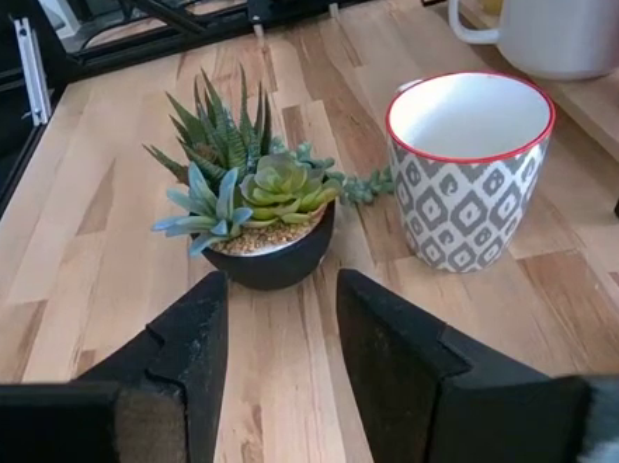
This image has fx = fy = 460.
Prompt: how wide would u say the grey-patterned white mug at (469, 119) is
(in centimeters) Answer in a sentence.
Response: The real-world width of the grey-patterned white mug at (469, 119) is close to 7.7 cm.

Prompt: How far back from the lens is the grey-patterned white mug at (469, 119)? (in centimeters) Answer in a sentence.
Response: The grey-patterned white mug at (469, 119) lies at roughly 28.2 cm from the camera.

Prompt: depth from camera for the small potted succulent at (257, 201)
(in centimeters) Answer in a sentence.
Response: In camera coordinates, the small potted succulent at (257, 201) has a depth of 28.2 cm.

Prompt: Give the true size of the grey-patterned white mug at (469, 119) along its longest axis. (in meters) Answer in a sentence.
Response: At its longest, the grey-patterned white mug at (469, 119) measures roughly 0.122 m.

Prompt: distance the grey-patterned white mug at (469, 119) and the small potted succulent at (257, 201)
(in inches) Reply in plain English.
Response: Straight-line distance, the grey-patterned white mug at (469, 119) to the small potted succulent at (257, 201): 5.6 in.

